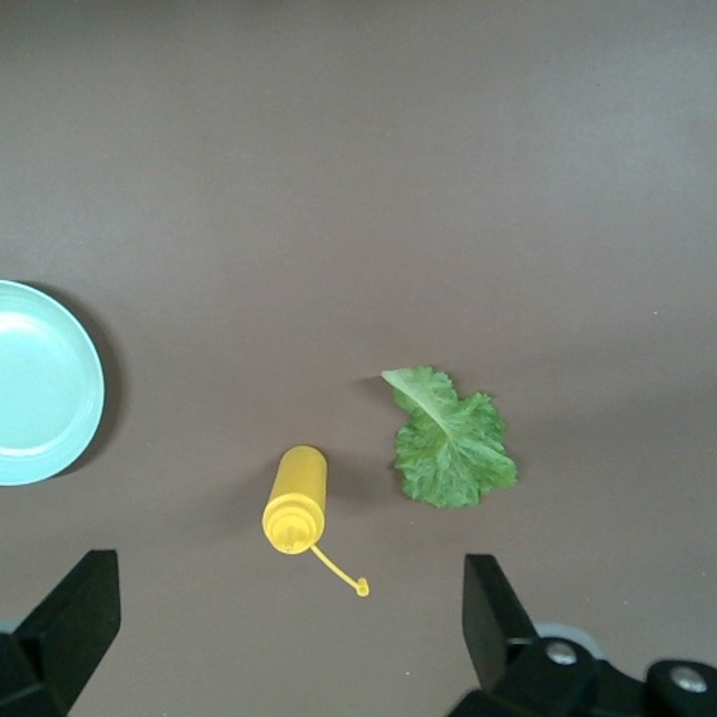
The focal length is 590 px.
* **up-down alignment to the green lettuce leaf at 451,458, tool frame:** 3.5 inches down
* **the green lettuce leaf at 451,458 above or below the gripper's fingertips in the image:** above
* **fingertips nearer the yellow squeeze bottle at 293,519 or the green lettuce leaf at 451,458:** yellow squeeze bottle
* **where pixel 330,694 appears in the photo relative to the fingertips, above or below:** below
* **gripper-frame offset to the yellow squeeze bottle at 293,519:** 0.7 inches left, 3.8 inches down, 10.6 inches forward
